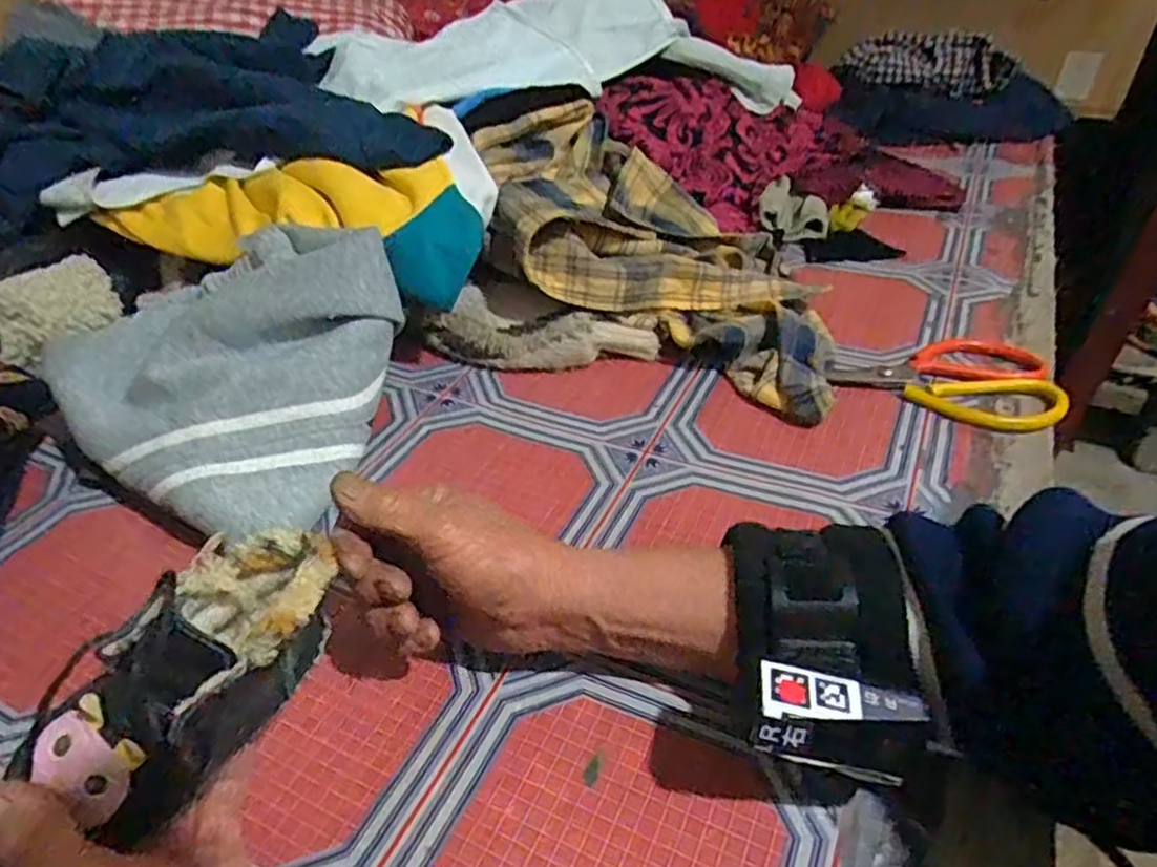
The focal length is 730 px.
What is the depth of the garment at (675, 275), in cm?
57.2
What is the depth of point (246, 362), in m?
0.435
